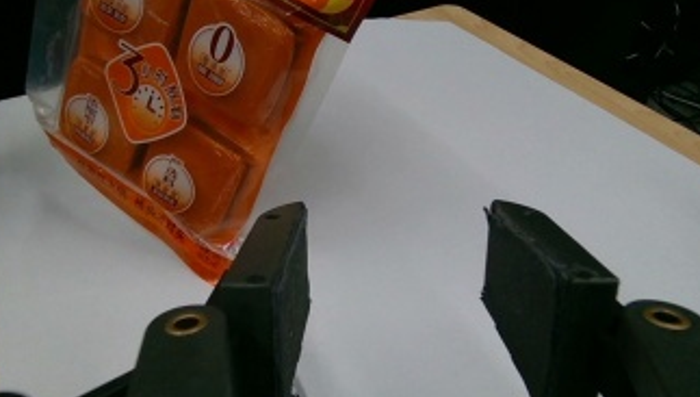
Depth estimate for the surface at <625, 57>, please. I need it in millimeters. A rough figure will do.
Roughly 1519 millimeters
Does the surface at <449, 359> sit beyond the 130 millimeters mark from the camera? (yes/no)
Yes
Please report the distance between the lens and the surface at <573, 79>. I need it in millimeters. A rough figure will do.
Roughly 502 millimeters
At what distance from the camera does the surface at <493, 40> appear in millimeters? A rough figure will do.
Roughly 577 millimeters
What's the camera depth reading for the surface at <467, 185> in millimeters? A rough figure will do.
Roughly 365 millimeters
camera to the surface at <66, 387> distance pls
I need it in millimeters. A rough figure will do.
Roughly 249 millimeters
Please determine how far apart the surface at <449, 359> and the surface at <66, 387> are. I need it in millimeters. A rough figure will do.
Roughly 206 millimeters
